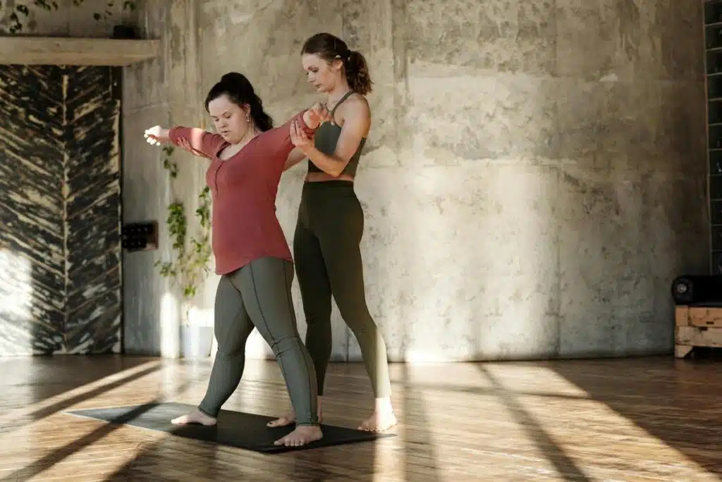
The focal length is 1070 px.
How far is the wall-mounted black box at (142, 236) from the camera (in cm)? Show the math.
Endpoints: (121, 236), (158, 236)
Actual span ≈ 31.4 cm
Apparent span = 158 - 121 = 37 px
Distance = focal length × actual span / apparent span = 1070 × 31.4 / 37 = 908.1 cm
